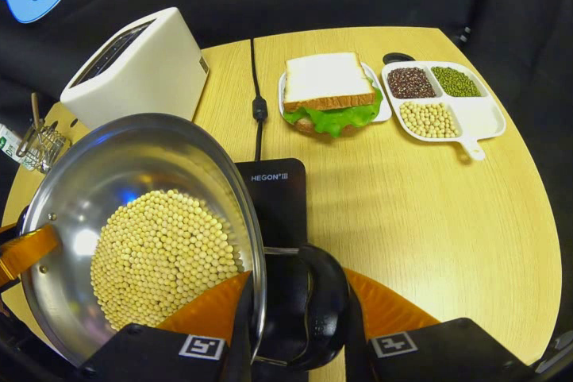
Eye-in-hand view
Q: So how far away from us is the small plate located at (382, 117) in this picture (cm)? No need to be exact.
A: 27
Q: Can I get the width of the sandwich (cm)? No need to be exact.
A: 11
Q: i need the depth for the sandwich
Report lengths in cm. No need to be exact.
A: 26
Q: I'd like to know the distance between the sandwich located at (329, 94) and the small plate located at (382, 117). Report lengths in cm. No need to be exact.
A: 7
